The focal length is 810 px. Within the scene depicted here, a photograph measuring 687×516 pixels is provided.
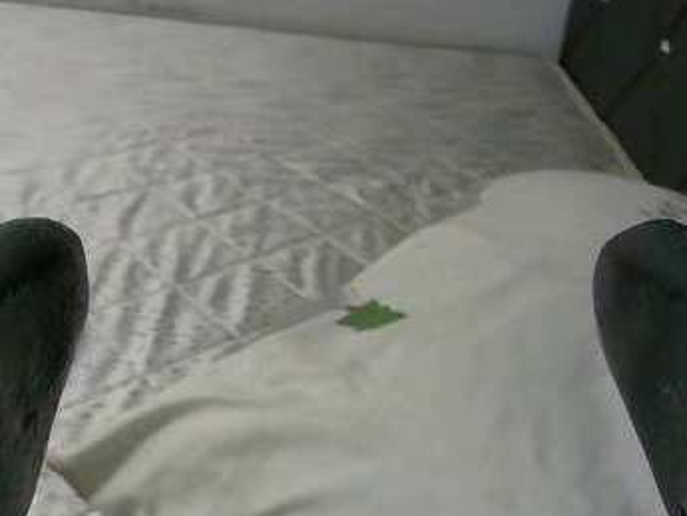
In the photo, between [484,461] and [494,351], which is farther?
[494,351]

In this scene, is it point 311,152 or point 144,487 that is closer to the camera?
point 144,487

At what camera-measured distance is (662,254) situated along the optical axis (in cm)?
9.3

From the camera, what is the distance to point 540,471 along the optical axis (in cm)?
42.8

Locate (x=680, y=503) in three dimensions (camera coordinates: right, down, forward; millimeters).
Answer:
(35, 26, 89)

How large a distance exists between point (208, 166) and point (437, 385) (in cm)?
59.1

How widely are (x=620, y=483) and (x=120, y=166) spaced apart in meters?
0.708

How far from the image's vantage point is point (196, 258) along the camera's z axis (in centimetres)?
81.8

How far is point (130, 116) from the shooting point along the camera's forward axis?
3.571ft

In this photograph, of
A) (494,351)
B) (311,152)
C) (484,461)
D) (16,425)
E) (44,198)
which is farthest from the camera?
(311,152)

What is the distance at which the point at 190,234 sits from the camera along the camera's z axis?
853 millimetres

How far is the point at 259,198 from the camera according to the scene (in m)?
0.936

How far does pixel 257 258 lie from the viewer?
0.833 meters

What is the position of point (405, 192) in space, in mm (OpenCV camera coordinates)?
(74, -81, 995)

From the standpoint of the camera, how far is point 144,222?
0.860 m

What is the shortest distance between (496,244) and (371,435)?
0.696ft

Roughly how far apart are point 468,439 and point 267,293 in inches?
14.66

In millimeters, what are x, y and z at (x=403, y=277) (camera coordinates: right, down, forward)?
(42, 14, 581)

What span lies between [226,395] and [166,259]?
358 millimetres

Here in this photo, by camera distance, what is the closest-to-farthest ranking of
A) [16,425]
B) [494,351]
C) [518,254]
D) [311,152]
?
1. [16,425]
2. [494,351]
3. [518,254]
4. [311,152]

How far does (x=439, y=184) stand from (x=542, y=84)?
0.466 m

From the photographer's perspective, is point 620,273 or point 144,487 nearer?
point 620,273

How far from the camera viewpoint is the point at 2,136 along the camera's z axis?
0.988 m
